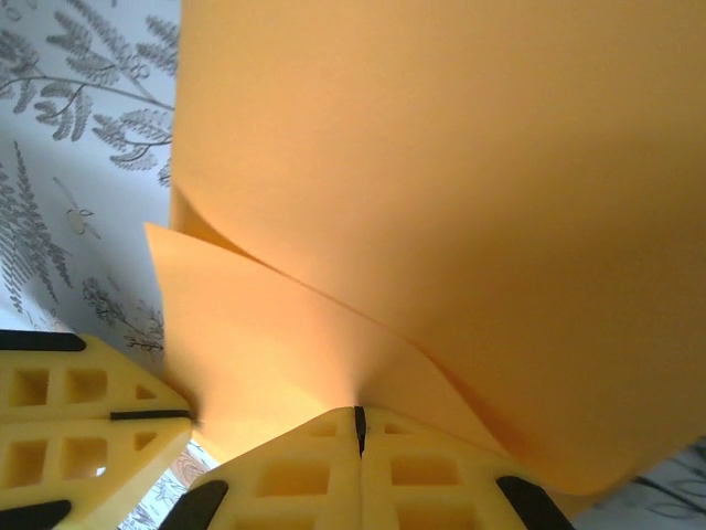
[INFO] depth at the spot at <536, 267>: 6 cm
[INFO] which nearer the spot at <255, 203> vs the spot at <558, 113>: The spot at <558, 113>
[INFO] estimated depth of the spot at <387, 412>: 9 cm
[INFO] the spot at <109, 258> observed depth: 13 cm
[INFO] line length the spot at <255, 203> to the spot at <400, 301>: 4 cm
